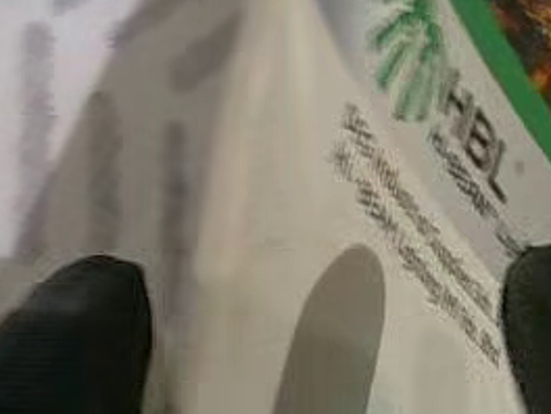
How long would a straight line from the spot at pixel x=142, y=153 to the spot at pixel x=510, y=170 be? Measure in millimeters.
Best guess: 77 mm.
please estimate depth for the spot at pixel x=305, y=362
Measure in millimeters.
Looks like 119 mm.
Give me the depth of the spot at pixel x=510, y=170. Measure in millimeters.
Maybe 165 mm.
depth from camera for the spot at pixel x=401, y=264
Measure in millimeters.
That's 138 mm.
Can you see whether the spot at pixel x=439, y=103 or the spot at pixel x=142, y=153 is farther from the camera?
The spot at pixel x=439, y=103 is more distant.
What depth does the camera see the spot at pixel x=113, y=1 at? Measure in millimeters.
122 mm, roughly.
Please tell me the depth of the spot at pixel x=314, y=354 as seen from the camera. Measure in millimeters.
It's 120 mm away.
